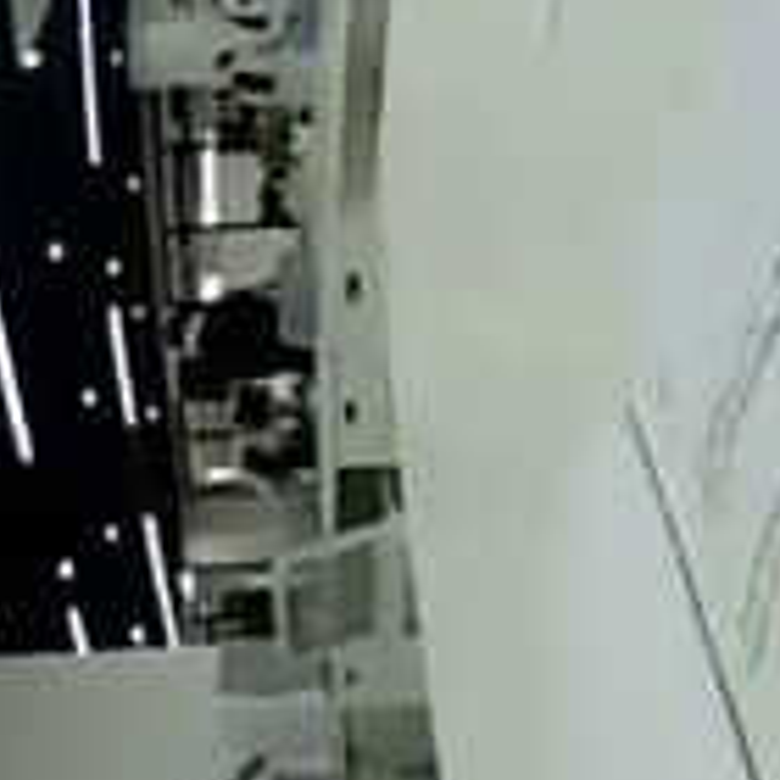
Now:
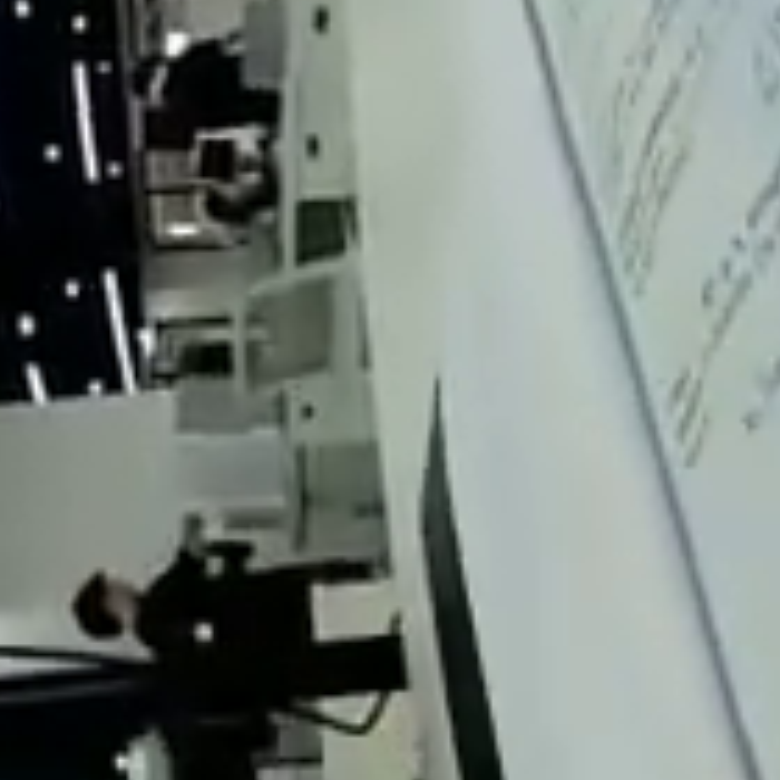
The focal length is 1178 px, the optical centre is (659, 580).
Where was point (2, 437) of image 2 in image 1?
[44, 687]
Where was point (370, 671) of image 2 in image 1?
out of view
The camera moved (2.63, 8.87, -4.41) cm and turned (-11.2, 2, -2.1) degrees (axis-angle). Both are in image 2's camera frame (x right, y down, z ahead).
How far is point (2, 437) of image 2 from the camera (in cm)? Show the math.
Same point in image 1: (44, 687)
Lens distortion: too large to triangulate
Depth by eye ≈ 427.3 cm
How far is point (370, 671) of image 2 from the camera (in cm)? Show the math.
Same point in image 1: out of view, so can't triangulate
Depth by eye ≈ 68.4 cm
